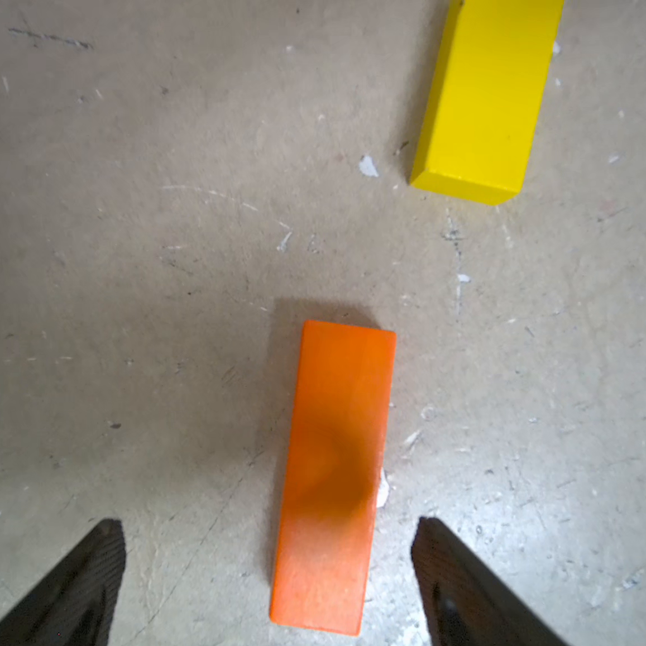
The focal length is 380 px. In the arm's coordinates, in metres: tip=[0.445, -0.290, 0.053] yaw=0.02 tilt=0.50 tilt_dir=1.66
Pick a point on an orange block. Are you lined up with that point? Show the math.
Orange block: pixel (347, 354)
Going straight down, the gripper lands at: (277, 503)
Offset right in the image ≈ 0.022 m
Offset up in the image ≈ 0.044 m
Image right, in the arm's axes = (cos(yaw), sin(yaw)) = (cos(0.02), sin(0.02)) = (1.000, 0.020)
Image up, in the arm's axes = (-sin(yaw), cos(yaw)) = (-0.020, 1.000)
Move = offset right × image right + offset up × image up = 0.022 × (1.000, 0.020) + 0.044 × (-0.020, 1.000) = (0.021, 0.044) m
Target = tip + move = (0.445, -0.290) + (0.021, 0.044) = (0.466, -0.246) m
Distance to move = √(0.021² + 0.044²) = 0.049 m
Lined up (within 0.02 m)? 0.049 ≥ 0.02, so no
